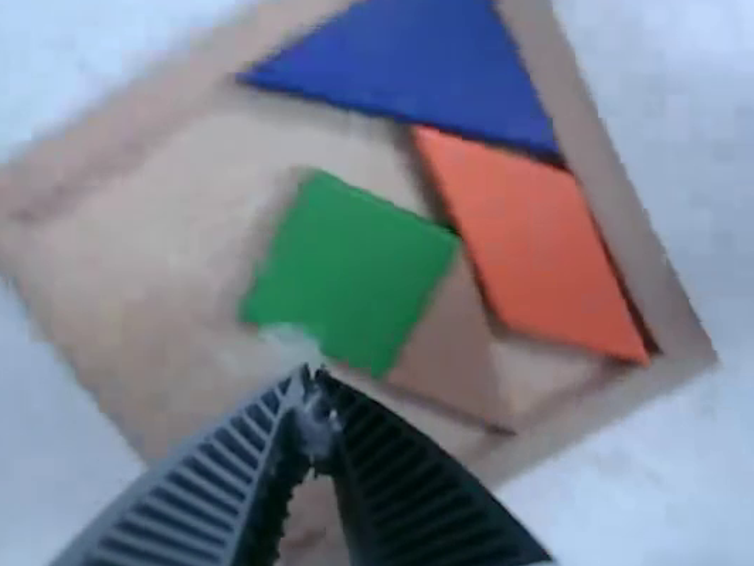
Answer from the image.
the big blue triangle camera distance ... 12.2 centimetres
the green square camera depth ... 13.5 centimetres
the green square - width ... 3.6 centimetres
